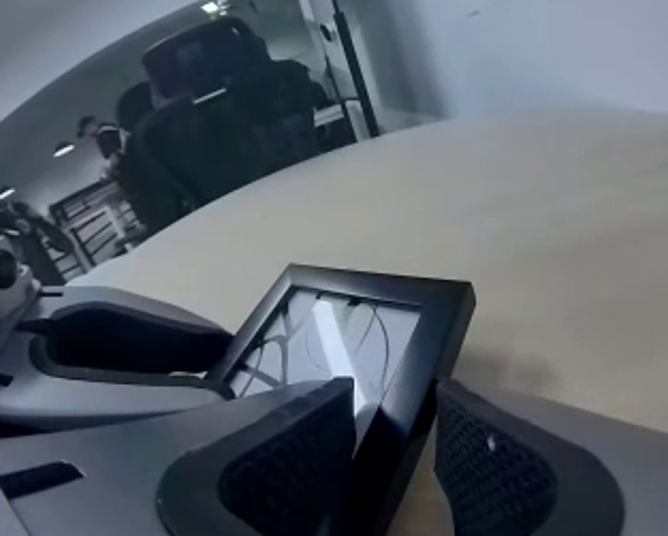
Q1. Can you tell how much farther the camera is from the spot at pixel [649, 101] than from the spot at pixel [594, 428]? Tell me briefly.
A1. Approximately 22.7 cm.

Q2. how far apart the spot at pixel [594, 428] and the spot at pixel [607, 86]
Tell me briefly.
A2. Just about 57.4 cm.

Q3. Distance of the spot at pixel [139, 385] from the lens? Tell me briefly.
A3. 11.8 cm.

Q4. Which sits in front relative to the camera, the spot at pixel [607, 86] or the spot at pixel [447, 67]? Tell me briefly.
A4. The spot at pixel [607, 86] is nearer.

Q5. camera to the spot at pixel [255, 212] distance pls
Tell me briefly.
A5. Its depth is about 54.3 cm.

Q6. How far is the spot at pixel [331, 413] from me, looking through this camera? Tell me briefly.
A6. The camera is 9.8 cm from the spot at pixel [331, 413].

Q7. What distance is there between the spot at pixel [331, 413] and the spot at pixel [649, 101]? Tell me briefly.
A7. Around 56.1 cm.

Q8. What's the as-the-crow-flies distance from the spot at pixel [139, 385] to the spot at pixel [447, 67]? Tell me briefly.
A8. Around 116.8 cm, point to point.

